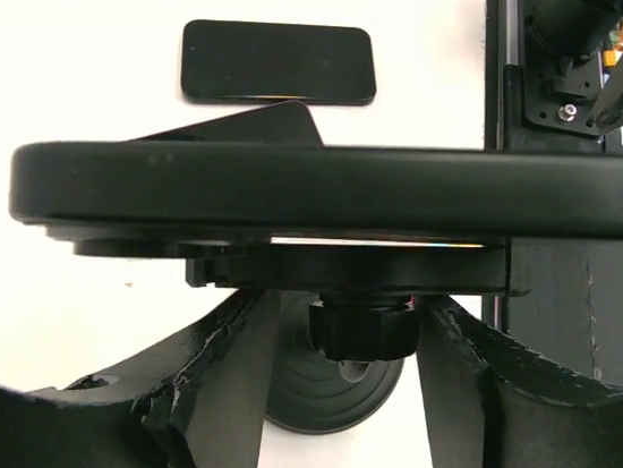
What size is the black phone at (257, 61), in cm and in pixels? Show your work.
Actual size ≈ 14.6 cm
Opposite edges: (181, 60), (373, 64)
Size in pixels = sqrt((373 - 181)^2 + (64 - 60)^2) = 192 px
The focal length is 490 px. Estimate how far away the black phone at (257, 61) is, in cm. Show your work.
Distance = focal length * actual size / size in pixels = 490 * 14.6 / 192 = 37.3 cm
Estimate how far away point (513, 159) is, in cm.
6.4
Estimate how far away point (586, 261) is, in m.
0.360
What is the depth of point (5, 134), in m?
0.332
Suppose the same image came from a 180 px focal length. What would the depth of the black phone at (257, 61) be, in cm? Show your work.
Distance = focal length * actual size / size in pixels = 180 * 14.6 / 192 = 13.7 cm
